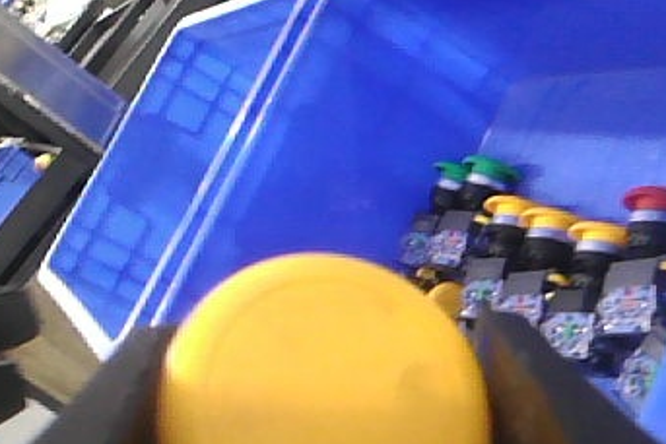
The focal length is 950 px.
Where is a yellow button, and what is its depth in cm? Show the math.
Location: (325, 423)
Opposite edges: (160, 428), (488, 428)
Size in pixels = 488 - 160 = 328 px
True size ≈ 3.5 cm
Depth = focal length * true size / size in pixels = 950 * 3.5 / 328 = 10.1 cm
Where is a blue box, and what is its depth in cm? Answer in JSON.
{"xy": [187, 113], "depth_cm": 107.6}
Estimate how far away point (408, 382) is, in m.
0.105
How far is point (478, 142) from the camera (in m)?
0.700
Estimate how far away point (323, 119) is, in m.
0.654
